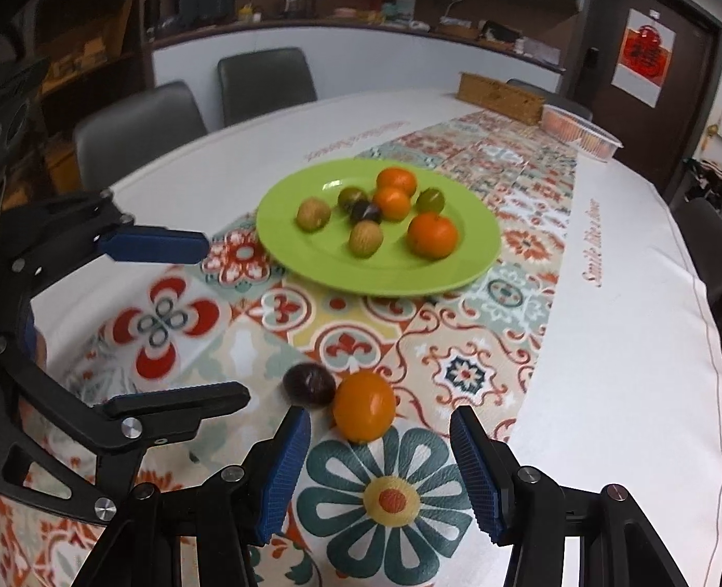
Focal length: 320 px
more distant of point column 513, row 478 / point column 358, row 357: point column 358, row 357
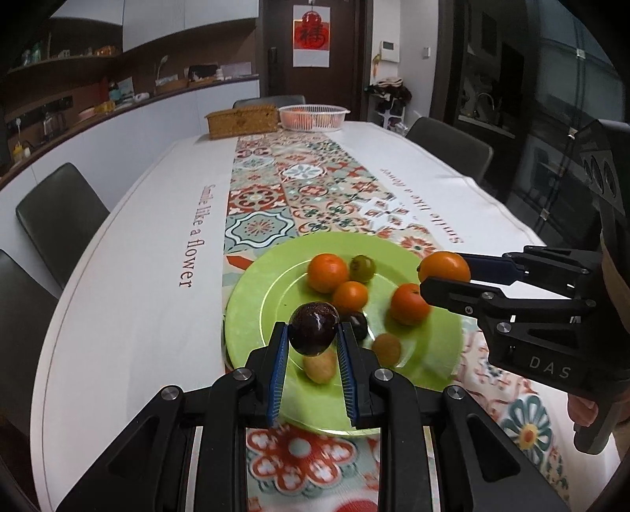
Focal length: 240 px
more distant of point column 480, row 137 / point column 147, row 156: point column 480, row 137
